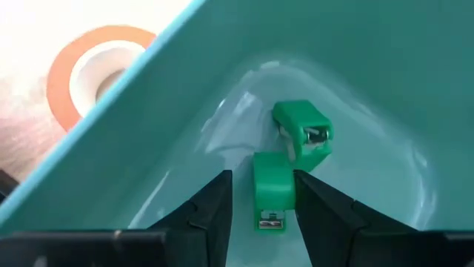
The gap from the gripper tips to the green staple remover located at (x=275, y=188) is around 1.3 cm.
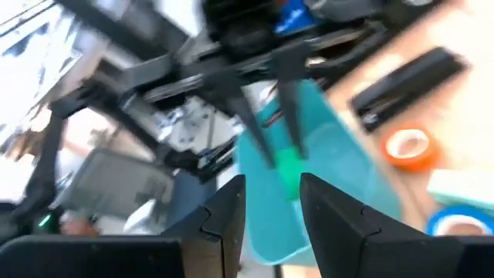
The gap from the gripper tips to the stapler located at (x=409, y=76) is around 33.3 cm.
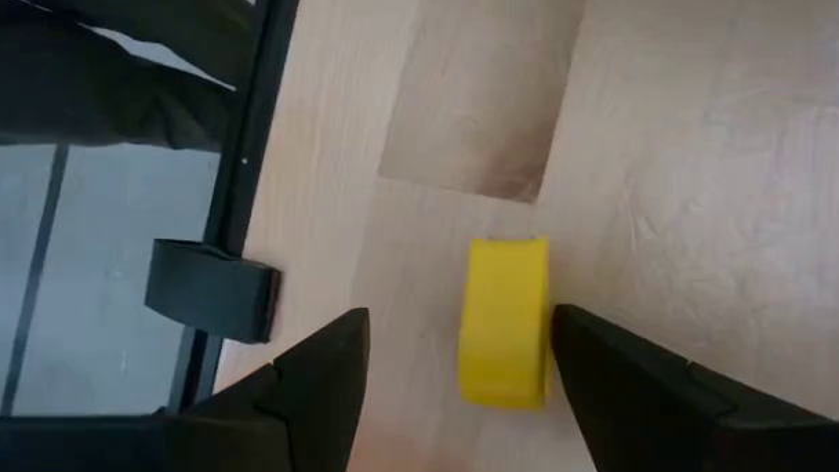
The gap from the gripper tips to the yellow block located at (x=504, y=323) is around 1.6 cm.
